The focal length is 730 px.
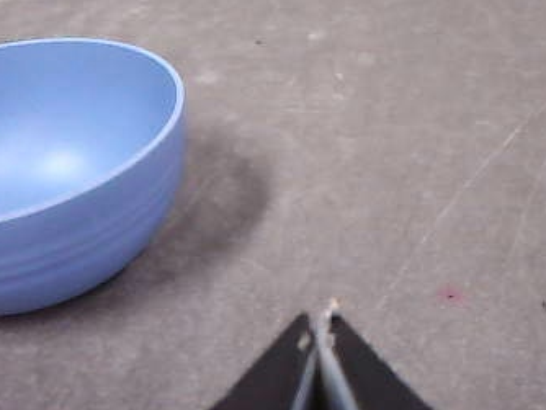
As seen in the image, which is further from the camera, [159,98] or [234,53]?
[234,53]

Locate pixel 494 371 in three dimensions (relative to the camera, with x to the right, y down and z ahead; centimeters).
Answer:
(8.0, 6.0, 26.3)

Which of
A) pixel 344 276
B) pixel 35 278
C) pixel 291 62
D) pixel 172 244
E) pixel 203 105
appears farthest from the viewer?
pixel 291 62

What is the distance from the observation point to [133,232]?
29.3 cm

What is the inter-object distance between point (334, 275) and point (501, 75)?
199 millimetres

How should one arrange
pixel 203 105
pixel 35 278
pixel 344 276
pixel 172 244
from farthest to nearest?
pixel 203 105
pixel 172 244
pixel 344 276
pixel 35 278

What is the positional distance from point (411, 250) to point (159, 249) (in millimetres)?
114

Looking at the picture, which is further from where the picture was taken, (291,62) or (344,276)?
(291,62)

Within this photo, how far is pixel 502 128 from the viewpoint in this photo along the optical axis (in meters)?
0.389

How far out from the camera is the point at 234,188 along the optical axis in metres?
0.373

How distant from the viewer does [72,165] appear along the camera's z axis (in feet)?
1.219

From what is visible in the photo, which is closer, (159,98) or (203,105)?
(159,98)

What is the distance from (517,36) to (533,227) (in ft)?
0.662

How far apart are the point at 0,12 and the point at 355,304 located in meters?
0.437

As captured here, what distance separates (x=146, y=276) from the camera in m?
0.325

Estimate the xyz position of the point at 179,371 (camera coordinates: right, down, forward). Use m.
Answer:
(-0.035, 0.062, 0.280)

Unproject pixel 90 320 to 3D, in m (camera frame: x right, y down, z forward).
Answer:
(-0.074, 0.047, 0.307)

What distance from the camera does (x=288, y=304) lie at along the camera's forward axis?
11.87 inches

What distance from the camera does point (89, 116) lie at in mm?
368

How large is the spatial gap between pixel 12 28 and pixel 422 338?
42.6 cm

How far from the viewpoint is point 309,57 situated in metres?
0.482

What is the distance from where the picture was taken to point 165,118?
1.057 ft

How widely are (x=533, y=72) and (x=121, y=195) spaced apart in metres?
0.278
